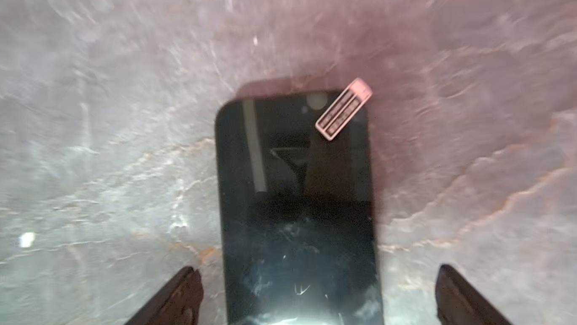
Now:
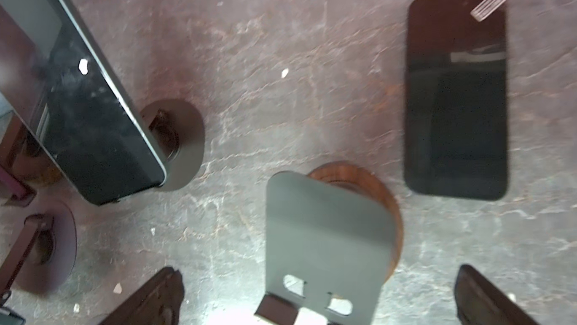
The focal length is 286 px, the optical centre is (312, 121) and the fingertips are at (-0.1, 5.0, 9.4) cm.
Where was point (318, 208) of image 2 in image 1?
out of view
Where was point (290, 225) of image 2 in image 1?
out of view
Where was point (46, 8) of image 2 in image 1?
out of view
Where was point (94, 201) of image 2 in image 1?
out of view
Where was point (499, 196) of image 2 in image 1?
out of view
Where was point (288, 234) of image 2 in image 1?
out of view
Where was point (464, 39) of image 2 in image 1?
[308, 164]
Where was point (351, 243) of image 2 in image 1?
out of view
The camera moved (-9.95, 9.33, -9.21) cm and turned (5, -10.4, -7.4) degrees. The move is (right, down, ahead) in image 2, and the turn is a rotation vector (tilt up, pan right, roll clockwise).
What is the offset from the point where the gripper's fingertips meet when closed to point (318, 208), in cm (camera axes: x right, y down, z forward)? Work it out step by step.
In image 1: out of view, so can't triangulate
Estimated depth ≈ 13.9 cm
Right of the camera ≈ 0.3 cm
Down from the camera ≈ 3.9 cm
From the fingertips = (right, down, depth) - fingertips = (0.3, 3.9, 13.9) - (-0.1, 5.0, 9.4) = (0.4, -1.1, 4.5) cm
Is that point where the fingertips would close? no
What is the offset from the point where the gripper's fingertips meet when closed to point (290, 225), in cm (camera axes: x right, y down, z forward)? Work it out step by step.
In image 1: out of view, so can't triangulate
Estimated depth ≈ 15.1 cm
Right of the camera ≈ -1.2 cm
Down from the camera ≈ 5.1 cm
From the fingertips = (right, down, depth) - fingertips = (-1.2, 5.1, 15.1) - (-0.1, 5.0, 9.4) = (-1.1, 0.1, 5.7) cm
Is that point where the fingertips would close? no
